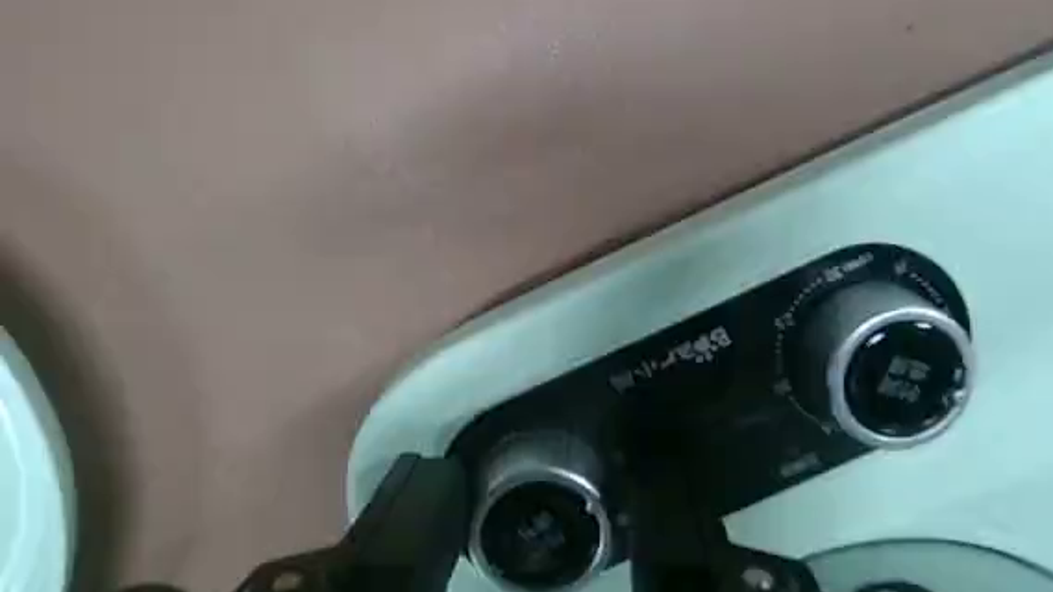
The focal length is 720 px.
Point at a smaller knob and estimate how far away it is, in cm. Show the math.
Location: (539, 518)
Opposite edges: (474, 513), (607, 513)
Apparent size = 607 - 474 = 133 px
Real size ≈ 2.7 cm
Distance = focal length × real size / apparent size = 720 × 2.7 / 133 = 14.6 cm
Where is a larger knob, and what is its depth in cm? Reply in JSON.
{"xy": [898, 365], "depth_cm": 14.2}
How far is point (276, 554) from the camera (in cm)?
23.4
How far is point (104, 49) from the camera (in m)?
0.202
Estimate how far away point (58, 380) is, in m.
0.220
